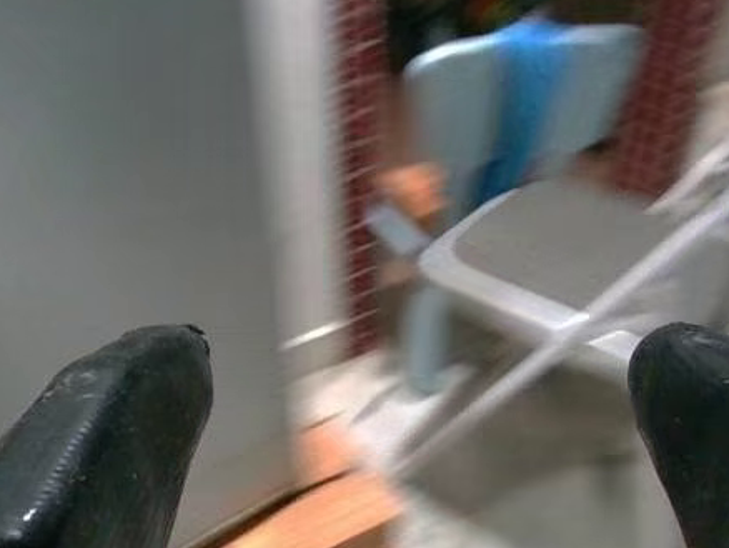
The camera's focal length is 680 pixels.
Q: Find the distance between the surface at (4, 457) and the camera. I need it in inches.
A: 2.5 in.
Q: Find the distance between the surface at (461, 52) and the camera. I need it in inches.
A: 34.7 in.
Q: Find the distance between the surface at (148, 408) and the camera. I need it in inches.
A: 3.0 in.
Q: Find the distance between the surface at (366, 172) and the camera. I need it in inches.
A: 43.3 in.
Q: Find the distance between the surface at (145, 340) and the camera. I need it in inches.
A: 3.4 in.
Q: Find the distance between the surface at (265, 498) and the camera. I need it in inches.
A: 29.6 in.
